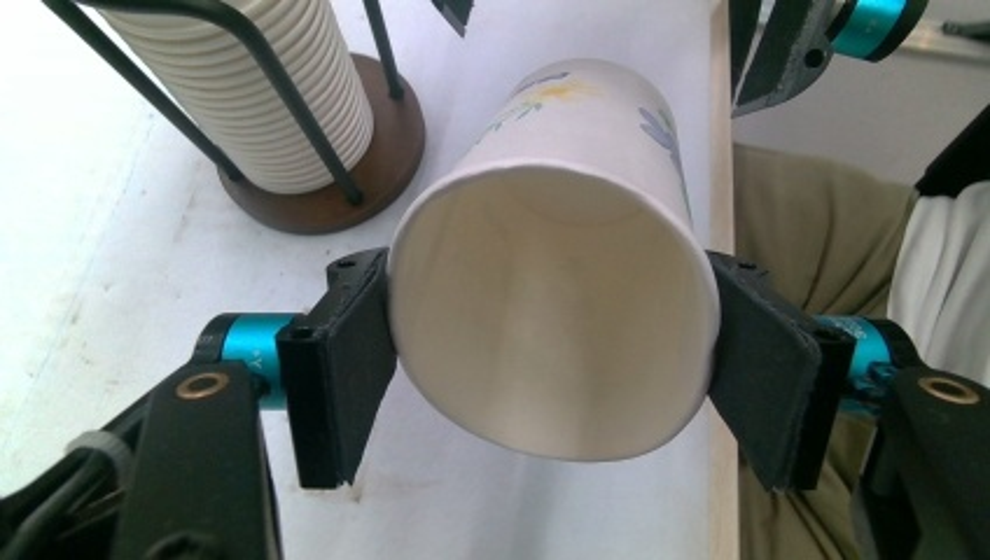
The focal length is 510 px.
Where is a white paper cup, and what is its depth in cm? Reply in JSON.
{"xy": [554, 297], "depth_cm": 12.4}
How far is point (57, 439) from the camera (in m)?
0.221
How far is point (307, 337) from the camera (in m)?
0.074
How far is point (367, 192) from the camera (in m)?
0.247
